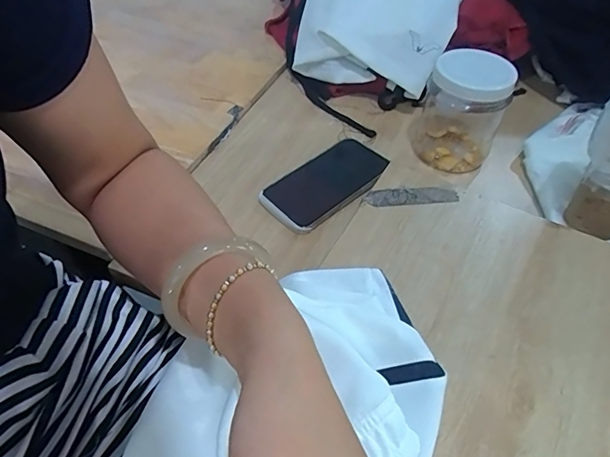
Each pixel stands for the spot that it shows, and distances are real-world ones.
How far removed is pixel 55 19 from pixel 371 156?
0.392 m

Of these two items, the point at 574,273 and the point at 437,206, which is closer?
the point at 574,273

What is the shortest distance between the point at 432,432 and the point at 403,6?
519mm

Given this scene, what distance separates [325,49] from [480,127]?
241mm

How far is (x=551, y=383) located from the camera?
0.349 meters

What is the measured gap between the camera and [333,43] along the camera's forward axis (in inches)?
24.44

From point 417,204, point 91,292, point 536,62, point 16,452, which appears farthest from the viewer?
point 536,62

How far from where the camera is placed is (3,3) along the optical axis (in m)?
0.228

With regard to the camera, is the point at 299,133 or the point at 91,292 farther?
the point at 299,133

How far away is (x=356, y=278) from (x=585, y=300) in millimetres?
202

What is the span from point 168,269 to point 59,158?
0.356ft

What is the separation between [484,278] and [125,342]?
33.0cm

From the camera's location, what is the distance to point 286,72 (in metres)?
0.703

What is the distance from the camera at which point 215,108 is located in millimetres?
625

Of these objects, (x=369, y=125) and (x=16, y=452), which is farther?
(x=369, y=125)

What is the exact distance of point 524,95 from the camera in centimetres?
70.8

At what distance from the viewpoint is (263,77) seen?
69.1cm

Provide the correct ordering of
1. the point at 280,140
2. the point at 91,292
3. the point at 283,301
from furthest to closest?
the point at 280,140 > the point at 91,292 > the point at 283,301

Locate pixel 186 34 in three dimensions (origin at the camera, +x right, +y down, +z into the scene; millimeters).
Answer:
(-207, -339, 770)

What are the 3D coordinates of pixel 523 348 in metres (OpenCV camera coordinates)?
(0.179, 0.098, 0.366)

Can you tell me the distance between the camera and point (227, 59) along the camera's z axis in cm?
71.6

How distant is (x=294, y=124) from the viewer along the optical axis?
62.4 cm

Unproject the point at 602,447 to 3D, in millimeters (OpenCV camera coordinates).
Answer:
(211, 155, 317)
